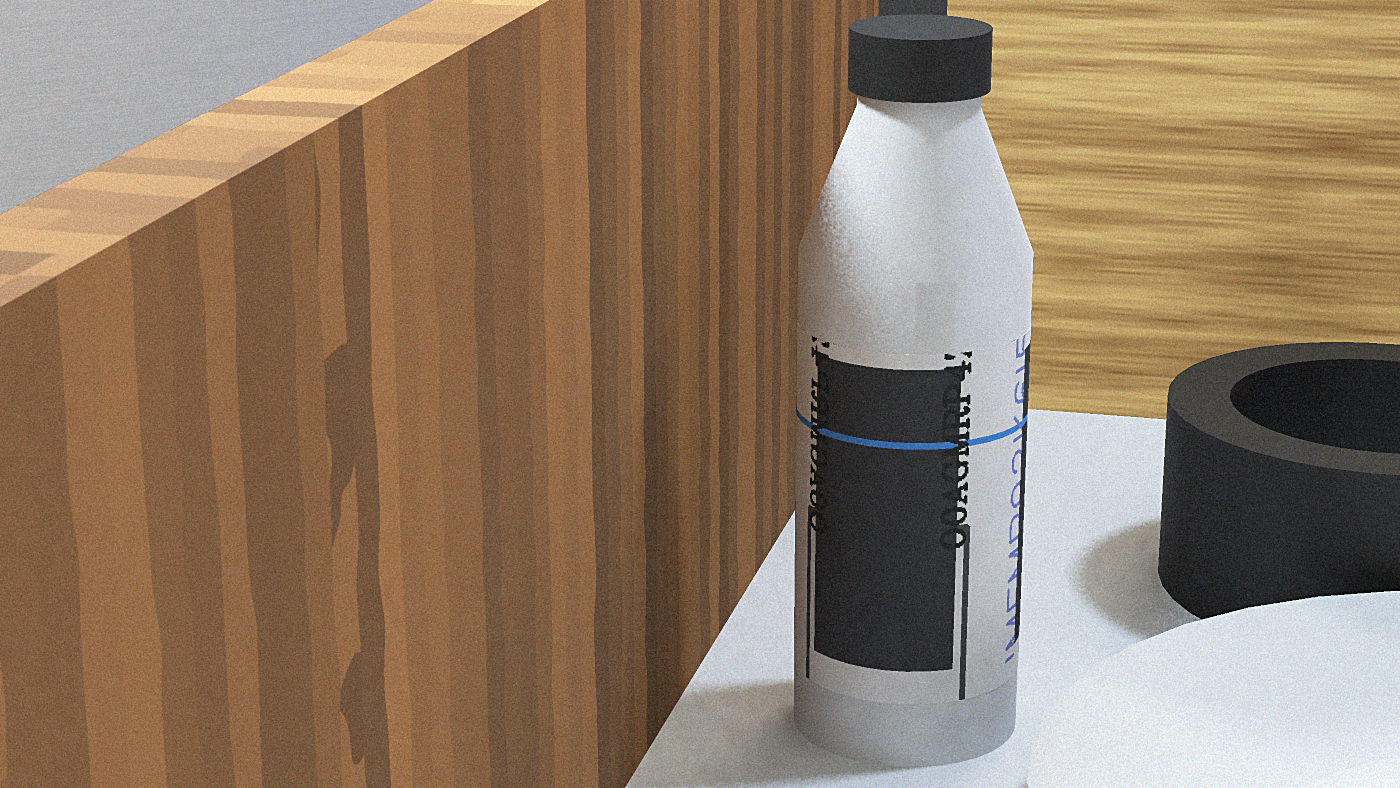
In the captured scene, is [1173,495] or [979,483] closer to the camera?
[979,483]

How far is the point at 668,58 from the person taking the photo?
56.2 cm

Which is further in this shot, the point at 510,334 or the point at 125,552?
the point at 510,334

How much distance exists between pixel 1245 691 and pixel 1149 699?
0.087 ft

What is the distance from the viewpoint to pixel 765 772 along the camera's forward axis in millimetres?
578

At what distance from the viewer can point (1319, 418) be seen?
0.707m

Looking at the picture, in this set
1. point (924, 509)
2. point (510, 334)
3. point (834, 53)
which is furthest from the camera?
point (834, 53)

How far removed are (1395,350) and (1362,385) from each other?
0.048ft

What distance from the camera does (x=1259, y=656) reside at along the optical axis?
1.946ft

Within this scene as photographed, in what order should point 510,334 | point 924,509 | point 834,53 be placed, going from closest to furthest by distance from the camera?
point 510,334
point 924,509
point 834,53

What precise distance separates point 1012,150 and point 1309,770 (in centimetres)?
54.1

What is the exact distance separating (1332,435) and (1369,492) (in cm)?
9.1

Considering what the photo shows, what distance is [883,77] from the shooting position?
546 millimetres

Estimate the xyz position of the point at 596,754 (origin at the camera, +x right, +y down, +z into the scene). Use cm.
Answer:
(-2.1, 7.4, 54.6)

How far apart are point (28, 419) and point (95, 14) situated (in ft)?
9.743

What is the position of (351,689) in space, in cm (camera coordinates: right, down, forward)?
(-5.3, 4.5, 40.4)

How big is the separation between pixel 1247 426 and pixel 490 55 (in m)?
0.273

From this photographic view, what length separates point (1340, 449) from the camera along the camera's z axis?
0.634m

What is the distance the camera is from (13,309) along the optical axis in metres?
0.292

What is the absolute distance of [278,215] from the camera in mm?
363

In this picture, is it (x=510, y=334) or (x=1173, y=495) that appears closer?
(x=510, y=334)

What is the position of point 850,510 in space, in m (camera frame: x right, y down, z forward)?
(0.032, 0.025, 0.567)

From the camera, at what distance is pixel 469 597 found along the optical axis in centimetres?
45.7
